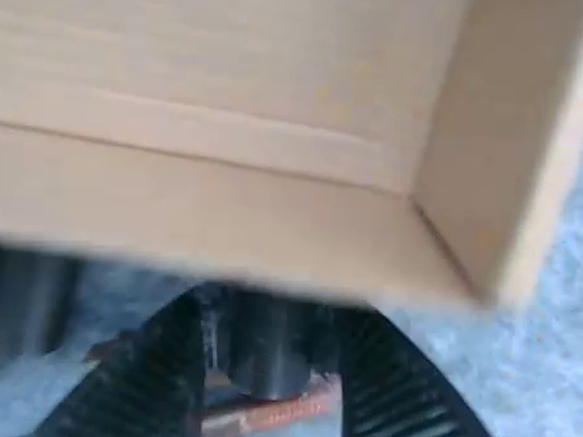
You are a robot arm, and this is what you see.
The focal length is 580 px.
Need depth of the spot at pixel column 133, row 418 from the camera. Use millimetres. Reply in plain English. Depth: 87 mm.
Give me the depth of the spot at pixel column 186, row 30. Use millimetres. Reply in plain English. 112 mm.
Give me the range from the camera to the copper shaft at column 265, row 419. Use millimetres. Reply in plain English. Somewhere near 141 mm.
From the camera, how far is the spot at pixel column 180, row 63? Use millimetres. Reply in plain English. Estimated at 114 mm.
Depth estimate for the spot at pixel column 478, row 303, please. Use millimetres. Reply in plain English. It's about 76 mm away.
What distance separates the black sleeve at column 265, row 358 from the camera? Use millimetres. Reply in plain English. Its depth is about 112 mm.
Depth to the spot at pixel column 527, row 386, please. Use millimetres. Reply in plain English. I'd say 141 mm.
